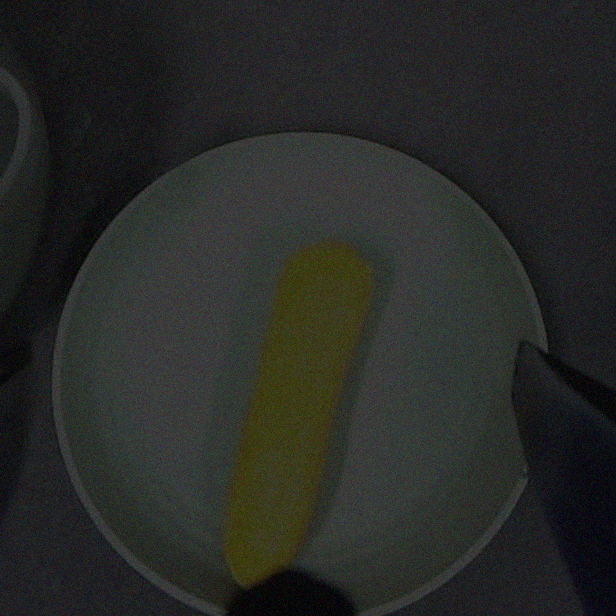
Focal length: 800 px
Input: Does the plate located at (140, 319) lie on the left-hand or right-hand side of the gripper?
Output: left
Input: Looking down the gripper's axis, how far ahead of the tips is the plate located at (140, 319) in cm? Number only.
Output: 20.2
